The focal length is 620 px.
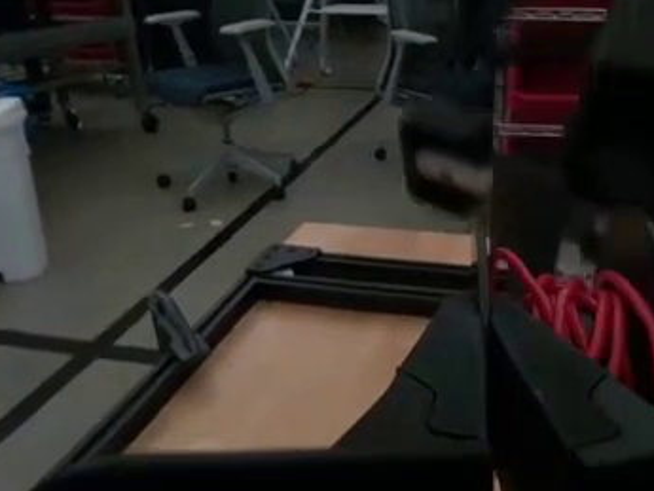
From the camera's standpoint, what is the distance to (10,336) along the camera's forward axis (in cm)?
207.3

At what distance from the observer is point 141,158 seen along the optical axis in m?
3.547

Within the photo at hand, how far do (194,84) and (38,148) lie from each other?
1.457 meters

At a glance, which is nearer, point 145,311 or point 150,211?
point 145,311

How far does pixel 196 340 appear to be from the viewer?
0.525 meters

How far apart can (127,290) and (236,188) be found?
37.57 inches

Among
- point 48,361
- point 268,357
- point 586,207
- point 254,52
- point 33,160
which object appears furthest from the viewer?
point 33,160

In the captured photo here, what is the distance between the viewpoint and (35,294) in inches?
90.38

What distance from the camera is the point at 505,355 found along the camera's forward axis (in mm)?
81

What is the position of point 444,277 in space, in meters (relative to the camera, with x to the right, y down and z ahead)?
(0.118, 0.032, 0.606)

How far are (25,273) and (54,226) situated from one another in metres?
0.431

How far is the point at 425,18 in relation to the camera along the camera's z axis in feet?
10.149

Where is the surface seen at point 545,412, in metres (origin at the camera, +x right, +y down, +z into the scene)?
(0.024, 0.019, 0.066)

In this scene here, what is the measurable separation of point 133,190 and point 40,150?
0.975 meters

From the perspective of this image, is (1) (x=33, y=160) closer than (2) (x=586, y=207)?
No

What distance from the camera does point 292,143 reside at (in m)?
3.637

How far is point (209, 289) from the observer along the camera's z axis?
2.229 metres

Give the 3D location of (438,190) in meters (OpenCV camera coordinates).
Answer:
(0.048, -0.023, 0.255)

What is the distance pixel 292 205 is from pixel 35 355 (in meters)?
1.222

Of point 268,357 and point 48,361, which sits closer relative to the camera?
point 268,357

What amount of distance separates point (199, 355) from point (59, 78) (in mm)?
3694

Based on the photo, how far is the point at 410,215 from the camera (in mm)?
2641

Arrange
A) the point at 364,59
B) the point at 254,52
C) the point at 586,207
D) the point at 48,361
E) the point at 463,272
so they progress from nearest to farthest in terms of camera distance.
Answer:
the point at 586,207, the point at 463,272, the point at 48,361, the point at 254,52, the point at 364,59
